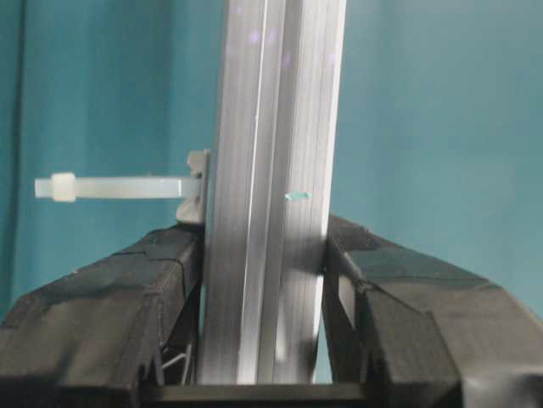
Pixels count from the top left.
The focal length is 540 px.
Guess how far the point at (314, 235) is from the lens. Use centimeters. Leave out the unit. 12.5
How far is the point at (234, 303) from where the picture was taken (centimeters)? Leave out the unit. 12.5
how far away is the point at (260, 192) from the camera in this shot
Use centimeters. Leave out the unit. 12.4
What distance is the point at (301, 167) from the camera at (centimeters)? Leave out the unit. 12.3
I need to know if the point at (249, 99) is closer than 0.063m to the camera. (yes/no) No
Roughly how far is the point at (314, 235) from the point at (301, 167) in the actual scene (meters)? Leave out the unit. 0.016
